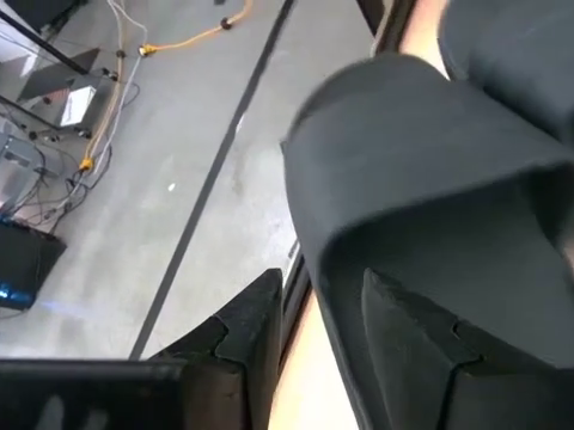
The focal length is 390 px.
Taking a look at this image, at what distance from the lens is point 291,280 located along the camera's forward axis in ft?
1.30

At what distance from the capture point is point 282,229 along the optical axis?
1611 mm

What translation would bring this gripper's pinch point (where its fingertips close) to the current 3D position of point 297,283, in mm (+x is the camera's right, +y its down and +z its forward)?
(-1, 49, 279)

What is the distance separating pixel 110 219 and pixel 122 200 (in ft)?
0.44

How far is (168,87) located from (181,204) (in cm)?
99.0

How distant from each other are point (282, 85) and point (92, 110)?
5.666 feet

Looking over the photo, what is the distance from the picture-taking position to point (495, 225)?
149 mm

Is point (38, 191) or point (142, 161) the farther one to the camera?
point (38, 191)

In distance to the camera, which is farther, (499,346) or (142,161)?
(142,161)

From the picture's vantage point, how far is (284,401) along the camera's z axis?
13.81 inches

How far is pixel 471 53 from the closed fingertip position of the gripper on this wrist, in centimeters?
14.6

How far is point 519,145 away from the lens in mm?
130

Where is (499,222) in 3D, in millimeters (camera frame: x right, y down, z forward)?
(82, 3, 149)

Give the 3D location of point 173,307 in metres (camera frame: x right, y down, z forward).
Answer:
(-0.515, 0.423, 1.766)

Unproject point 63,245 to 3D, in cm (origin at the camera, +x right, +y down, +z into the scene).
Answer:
(-144.0, 19.7, 249.8)

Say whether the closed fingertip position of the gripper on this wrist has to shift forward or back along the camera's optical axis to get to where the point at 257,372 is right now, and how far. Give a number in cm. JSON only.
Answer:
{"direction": "back", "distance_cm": 4.2}

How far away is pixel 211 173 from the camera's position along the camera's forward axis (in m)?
1.98

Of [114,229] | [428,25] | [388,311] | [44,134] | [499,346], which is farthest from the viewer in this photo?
[44,134]

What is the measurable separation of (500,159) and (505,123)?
0.03 metres

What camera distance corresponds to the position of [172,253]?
189.5 cm

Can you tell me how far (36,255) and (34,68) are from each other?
229.0cm

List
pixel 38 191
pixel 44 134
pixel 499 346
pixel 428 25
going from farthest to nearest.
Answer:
1. pixel 44 134
2. pixel 38 191
3. pixel 428 25
4. pixel 499 346

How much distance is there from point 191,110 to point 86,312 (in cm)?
128.2

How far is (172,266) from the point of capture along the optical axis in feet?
6.16

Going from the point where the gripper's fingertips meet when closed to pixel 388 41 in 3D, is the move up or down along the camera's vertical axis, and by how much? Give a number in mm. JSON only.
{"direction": "up", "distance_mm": 217}

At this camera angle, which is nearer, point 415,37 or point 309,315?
point 309,315

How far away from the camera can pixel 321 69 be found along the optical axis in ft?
6.09
